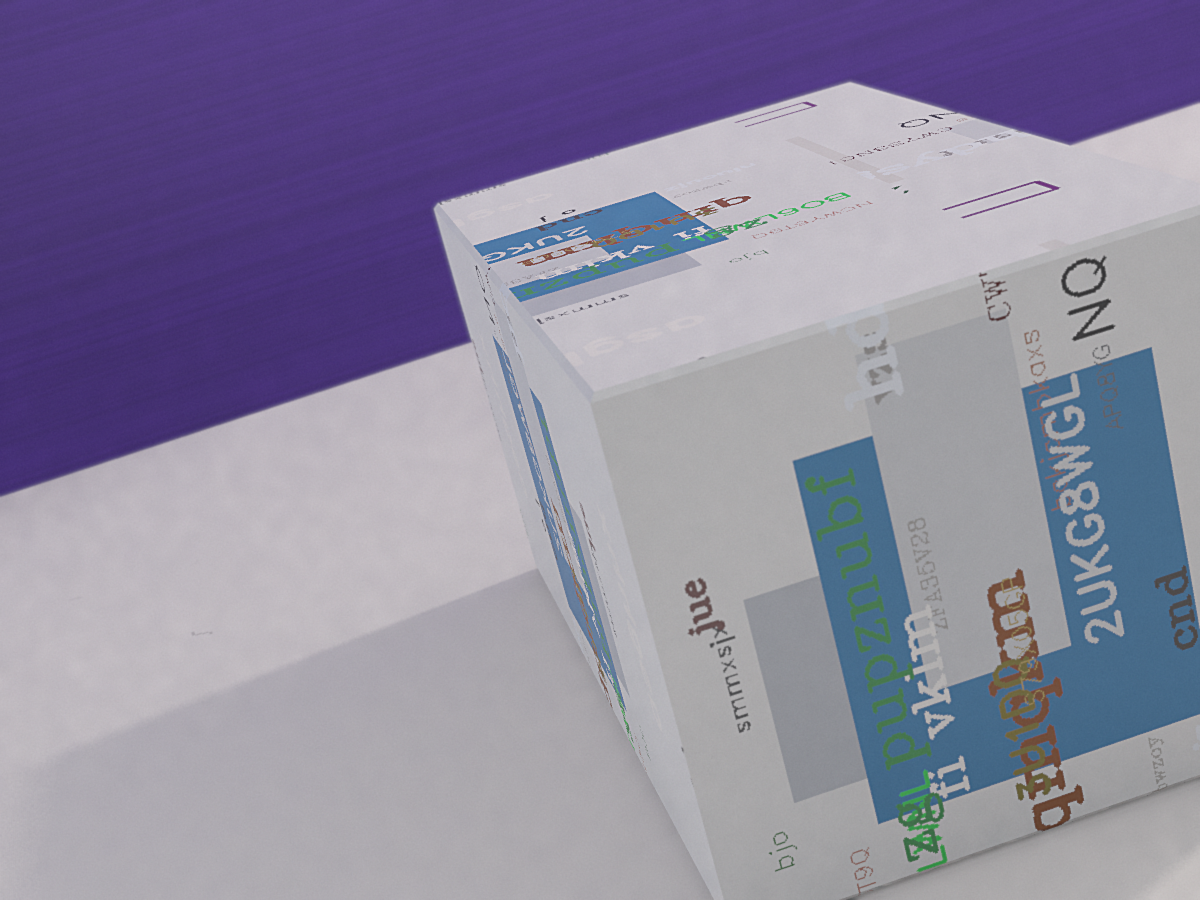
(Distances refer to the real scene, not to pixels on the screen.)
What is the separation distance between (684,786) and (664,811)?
0.098ft

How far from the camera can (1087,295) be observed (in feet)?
0.663

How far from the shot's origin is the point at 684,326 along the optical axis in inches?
8.22

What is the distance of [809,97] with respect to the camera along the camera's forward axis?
316mm

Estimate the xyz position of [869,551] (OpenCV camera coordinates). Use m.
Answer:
(0.028, 0.011, 0.205)

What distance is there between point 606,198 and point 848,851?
0.108 meters

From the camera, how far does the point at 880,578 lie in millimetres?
206

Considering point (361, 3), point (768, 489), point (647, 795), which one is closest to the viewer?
point (768, 489)

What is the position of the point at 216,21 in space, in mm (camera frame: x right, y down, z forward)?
(-113, -126, 581)

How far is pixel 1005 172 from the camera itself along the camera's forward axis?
237mm

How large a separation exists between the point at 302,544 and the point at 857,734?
184mm

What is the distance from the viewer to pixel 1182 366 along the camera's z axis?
0.207 m

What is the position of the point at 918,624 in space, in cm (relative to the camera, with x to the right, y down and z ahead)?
(3.4, 1.8, 20.8)

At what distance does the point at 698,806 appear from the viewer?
209 millimetres

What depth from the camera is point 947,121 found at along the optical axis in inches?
10.72

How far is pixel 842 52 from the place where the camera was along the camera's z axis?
2.100 ft

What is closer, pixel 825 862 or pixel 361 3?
pixel 825 862

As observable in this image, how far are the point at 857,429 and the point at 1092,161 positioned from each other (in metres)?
0.054

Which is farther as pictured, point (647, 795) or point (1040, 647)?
point (647, 795)

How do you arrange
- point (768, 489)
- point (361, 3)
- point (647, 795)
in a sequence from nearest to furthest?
point (768, 489)
point (647, 795)
point (361, 3)

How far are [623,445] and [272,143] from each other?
421 millimetres

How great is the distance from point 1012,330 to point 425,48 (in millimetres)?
425
